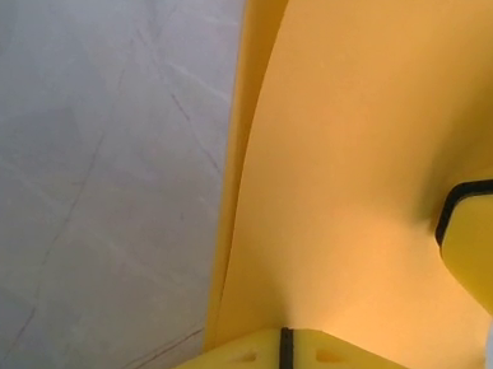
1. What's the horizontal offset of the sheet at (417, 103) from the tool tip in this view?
2.5 cm right
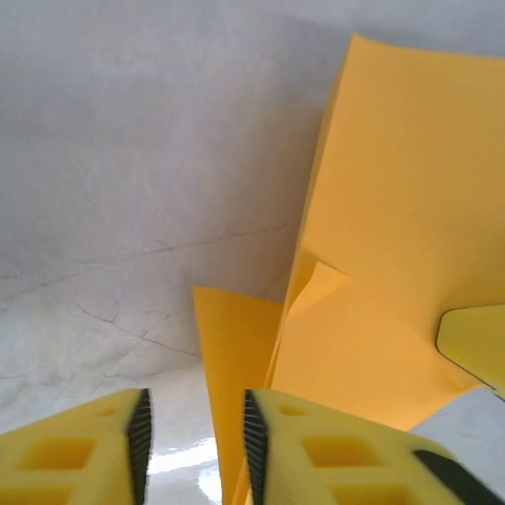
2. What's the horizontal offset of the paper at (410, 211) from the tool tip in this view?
8.5 cm right
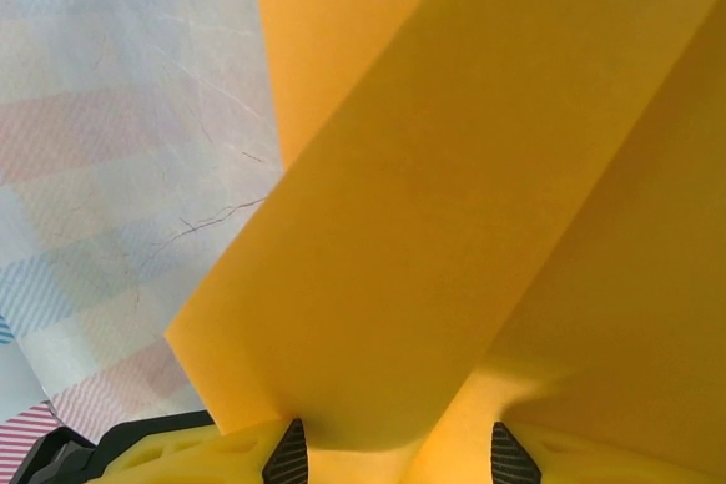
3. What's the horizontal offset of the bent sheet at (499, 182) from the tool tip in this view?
1.3 cm right
